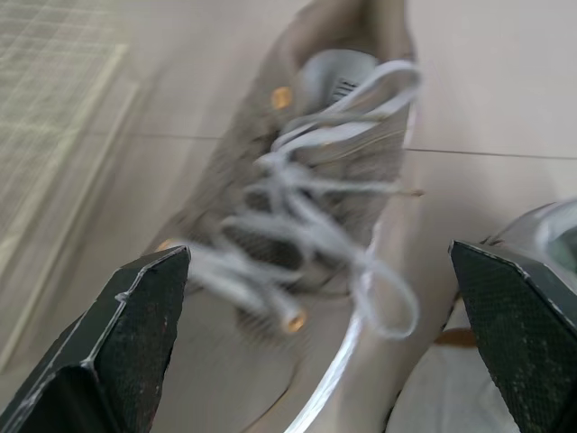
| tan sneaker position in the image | <352, 153> |
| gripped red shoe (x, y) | not in this picture |
